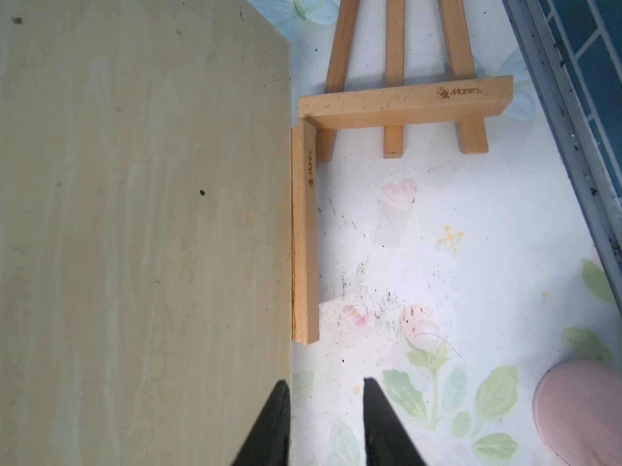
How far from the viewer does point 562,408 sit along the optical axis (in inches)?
8.02

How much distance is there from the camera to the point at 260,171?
229 mm

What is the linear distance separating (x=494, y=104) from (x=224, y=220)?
0.26m

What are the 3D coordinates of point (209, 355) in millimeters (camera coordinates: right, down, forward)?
(-68, 77, 176)

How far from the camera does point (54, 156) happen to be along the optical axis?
0.407ft

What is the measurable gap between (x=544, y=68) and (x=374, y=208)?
0.24 meters

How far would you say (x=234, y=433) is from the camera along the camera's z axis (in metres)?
0.19

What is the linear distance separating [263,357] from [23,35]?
8.65 inches

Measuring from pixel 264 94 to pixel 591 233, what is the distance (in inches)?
13.24

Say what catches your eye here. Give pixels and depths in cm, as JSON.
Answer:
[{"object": "pink cup", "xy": [609, 411], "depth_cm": 17.4}, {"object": "standing board", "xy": [105, 201], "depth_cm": 13.8}]

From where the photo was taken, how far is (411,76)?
0.30 metres

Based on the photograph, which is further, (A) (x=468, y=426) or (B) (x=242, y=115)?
(A) (x=468, y=426)

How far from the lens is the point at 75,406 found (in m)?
0.12

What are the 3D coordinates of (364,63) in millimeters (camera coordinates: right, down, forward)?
(63, -187, 314)

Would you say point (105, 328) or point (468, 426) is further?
point (468, 426)

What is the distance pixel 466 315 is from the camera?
255 millimetres

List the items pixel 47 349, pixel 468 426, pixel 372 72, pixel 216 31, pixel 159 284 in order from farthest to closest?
pixel 372 72, pixel 468 426, pixel 216 31, pixel 159 284, pixel 47 349

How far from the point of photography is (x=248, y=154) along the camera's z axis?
0.22 metres
